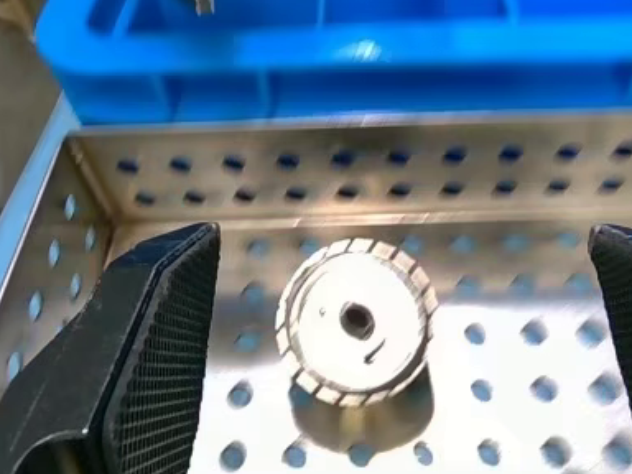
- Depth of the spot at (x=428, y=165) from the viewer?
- Estimated at 6.9 in.
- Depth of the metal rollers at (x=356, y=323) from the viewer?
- Estimated at 6.3 in.
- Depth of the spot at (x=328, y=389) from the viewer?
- Estimated at 5.9 in.
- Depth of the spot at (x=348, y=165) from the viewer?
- Estimated at 6.9 in.
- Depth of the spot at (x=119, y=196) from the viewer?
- Estimated at 7.5 in.
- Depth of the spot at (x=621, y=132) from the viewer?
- Estimated at 6.3 in.
